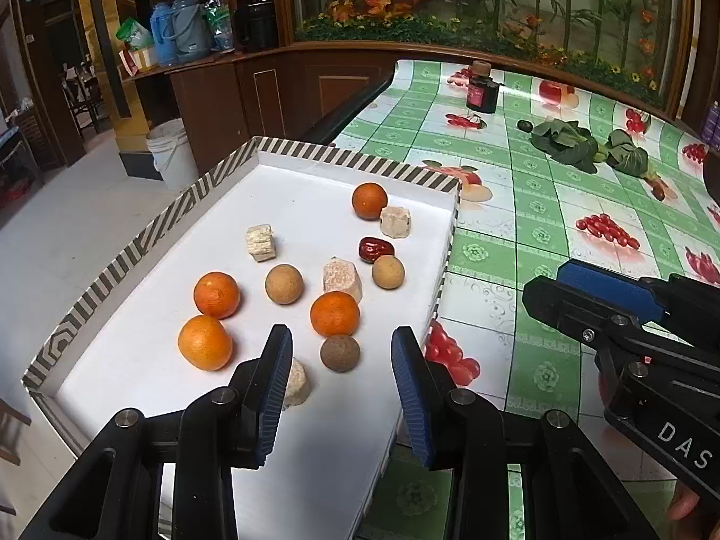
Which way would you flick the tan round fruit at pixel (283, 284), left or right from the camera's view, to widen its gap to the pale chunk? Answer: Left.
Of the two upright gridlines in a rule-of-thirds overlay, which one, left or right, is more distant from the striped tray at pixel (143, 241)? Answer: Right.
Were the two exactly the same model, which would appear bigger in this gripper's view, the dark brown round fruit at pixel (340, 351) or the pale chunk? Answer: The dark brown round fruit.
